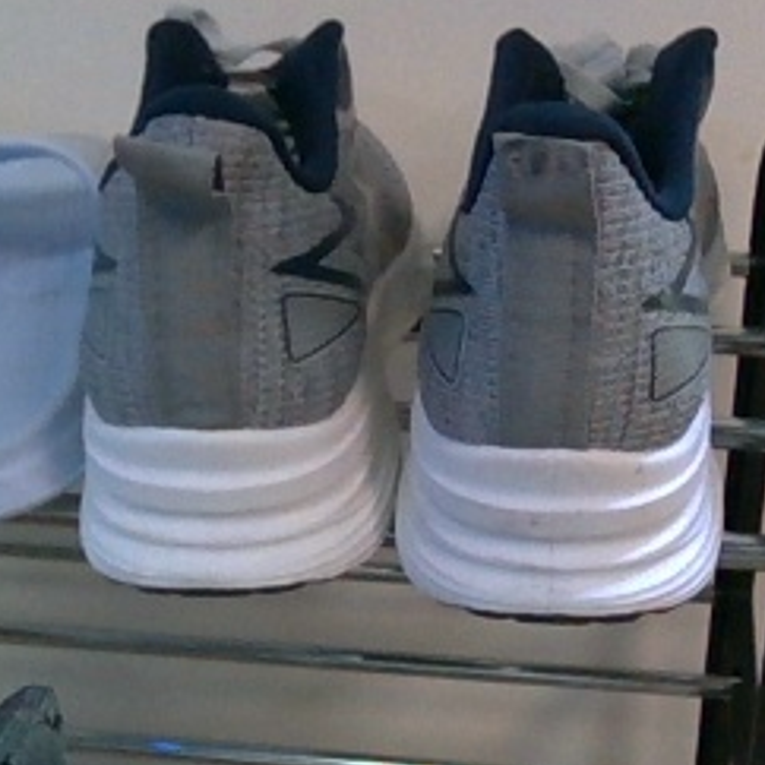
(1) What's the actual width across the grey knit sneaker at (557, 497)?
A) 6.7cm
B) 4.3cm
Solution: A
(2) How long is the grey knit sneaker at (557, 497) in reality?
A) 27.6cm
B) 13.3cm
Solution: B
